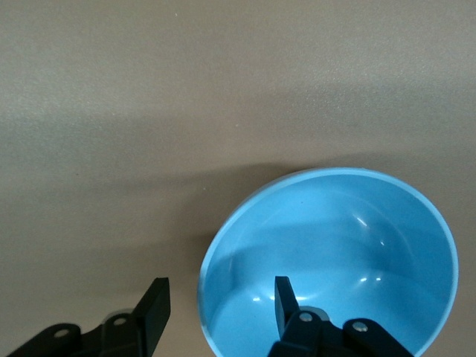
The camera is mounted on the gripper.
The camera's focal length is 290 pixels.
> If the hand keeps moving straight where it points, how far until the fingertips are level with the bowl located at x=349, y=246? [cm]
2.8 centimeters
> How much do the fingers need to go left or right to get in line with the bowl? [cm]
right: 8.3 centimeters
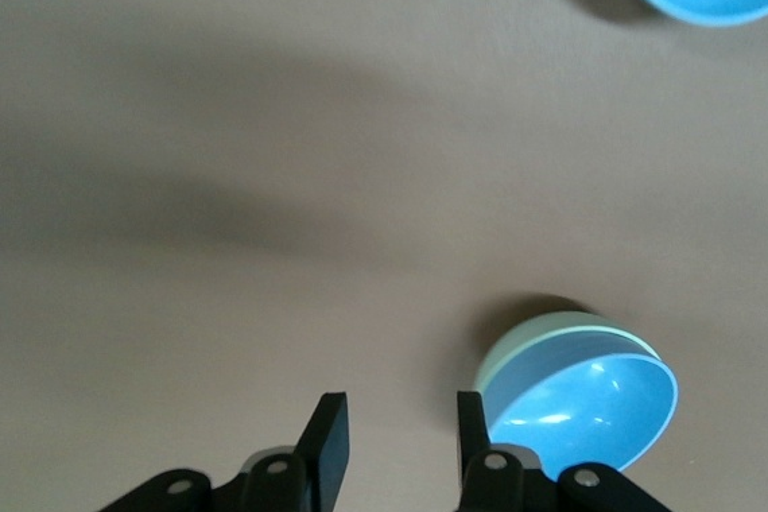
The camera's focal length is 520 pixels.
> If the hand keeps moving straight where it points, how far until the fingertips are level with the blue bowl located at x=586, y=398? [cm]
19.4 centimeters
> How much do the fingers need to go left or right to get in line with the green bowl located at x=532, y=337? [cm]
right: 6.9 centimeters
